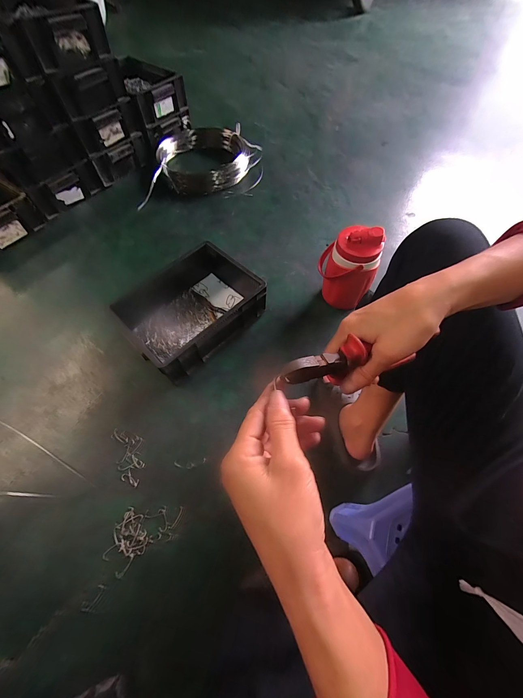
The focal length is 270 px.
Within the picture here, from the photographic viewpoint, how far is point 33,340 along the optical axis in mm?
776

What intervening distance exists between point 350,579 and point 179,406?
460 millimetres

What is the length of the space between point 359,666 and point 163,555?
49.3cm

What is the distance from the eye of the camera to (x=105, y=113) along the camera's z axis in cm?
95.3

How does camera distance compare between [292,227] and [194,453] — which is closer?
[194,453]

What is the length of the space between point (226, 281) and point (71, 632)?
823mm

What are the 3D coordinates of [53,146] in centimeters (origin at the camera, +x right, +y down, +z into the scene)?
(-68.0, -66.0, 89.0)

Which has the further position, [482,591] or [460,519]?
[460,519]

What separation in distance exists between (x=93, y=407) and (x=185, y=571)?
16.04 inches

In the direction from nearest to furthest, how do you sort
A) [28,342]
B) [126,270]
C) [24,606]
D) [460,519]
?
[460,519] < [24,606] < [28,342] < [126,270]

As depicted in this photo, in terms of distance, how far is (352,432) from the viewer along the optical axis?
1.755 feet

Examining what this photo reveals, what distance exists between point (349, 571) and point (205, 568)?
255mm

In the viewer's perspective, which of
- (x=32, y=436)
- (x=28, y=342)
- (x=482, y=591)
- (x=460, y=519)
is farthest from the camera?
(x=28, y=342)

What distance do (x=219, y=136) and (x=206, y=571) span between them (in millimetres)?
1523

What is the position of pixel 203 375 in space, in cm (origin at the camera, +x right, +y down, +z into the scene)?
(-14.5, 6.5, 68.0)

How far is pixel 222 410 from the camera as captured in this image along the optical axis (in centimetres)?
64.4

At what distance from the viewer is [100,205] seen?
100.1 centimetres

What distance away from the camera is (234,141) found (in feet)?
3.86

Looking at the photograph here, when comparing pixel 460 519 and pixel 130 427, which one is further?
pixel 130 427

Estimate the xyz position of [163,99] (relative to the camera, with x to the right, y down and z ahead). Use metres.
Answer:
(-0.390, -0.999, 1.091)

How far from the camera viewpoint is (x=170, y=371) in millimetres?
622

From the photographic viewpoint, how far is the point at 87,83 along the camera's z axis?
86.6 centimetres

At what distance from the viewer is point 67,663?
1.452 feet
